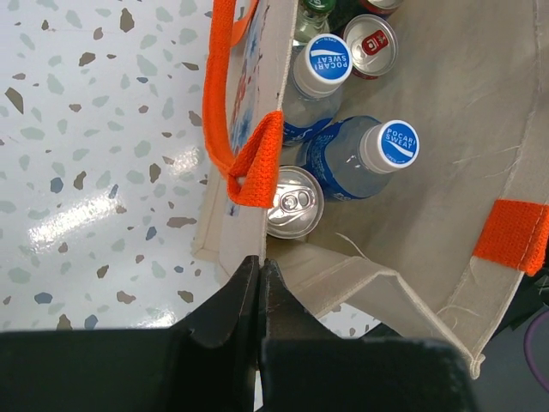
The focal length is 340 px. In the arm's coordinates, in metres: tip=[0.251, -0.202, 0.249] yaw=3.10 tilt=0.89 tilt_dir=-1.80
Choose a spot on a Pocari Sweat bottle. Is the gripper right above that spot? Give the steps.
Pocari Sweat bottle: at (353, 158)
Where the gripper would land: (223, 236)
Offset right in the image ~ 0.075 m
Offset up in the image ~ 0.061 m
Image right, in the arm's axes = (cos(yaw), sin(yaw)) = (cos(3.10), sin(3.10)) = (-0.999, 0.042)
Image up, in the arm's axes = (-sin(yaw), cos(yaw)) = (-0.042, -0.999)
Move = offset right * image right + offset up * image up = 0.075 * (-0.999, 0.042) + 0.061 * (-0.042, -0.999) = (-0.077, -0.058) m
Target = tip + move = (0.251, -0.202) + (-0.077, -0.058) = (0.174, -0.260) m
Distance to move = sqrt((-0.077)**2 + (-0.058)**2) = 0.096 m
Lined up (within 0.02 m)? 0.096 >= 0.02, so no
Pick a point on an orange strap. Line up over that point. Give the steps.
Orange strap: at (515, 232)
Where the gripper would land: (223, 236)
Offset right in the image ~ 0.144 m
Offset up in the image ~ 0.013 m
Image right, in the arm's axes = (cos(yaw), sin(yaw)) = (cos(3.10), sin(3.10)) = (-0.999, 0.042)
Image up, in the arm's axes = (-sin(yaw), cos(yaw)) = (-0.042, -0.999)
Move = offset right * image right + offset up * image up = 0.144 * (-0.999, 0.042) + 0.013 * (-0.042, -0.999) = (-0.144, -0.007) m
Target = tip + move = (0.251, -0.202) + (-0.144, -0.007) = (0.107, -0.209) m
Distance to move = sqrt((-0.144)**2 + (-0.007)**2) = 0.144 m
Lined up before moving (within 0.02 m)? 0.144 >= 0.02, so no
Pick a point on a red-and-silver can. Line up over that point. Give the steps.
Red-and-silver can: at (371, 39)
Where the gripper would land: (223, 236)
Offset right in the image ~ 0.110 m
Offset up in the image ~ 0.170 m
Image right, in the arm's axes = (cos(yaw), sin(yaw)) = (cos(3.10), sin(3.10)) = (-0.999, 0.042)
Image up, in the arm's axes = (-sin(yaw), cos(yaw)) = (-0.042, -0.999)
Move = offset right * image right + offset up * image up = 0.110 * (-0.999, 0.042) + 0.170 * (-0.042, -0.999) = (-0.117, -0.165) m
Target = tip + move = (0.251, -0.202) + (-0.117, -0.165) = (0.134, -0.367) m
Distance to move = sqrt((-0.117)**2 + (-0.165)**2) = 0.202 m
Lined up before moving (within 0.02 m)? 0.202 >= 0.02, so no
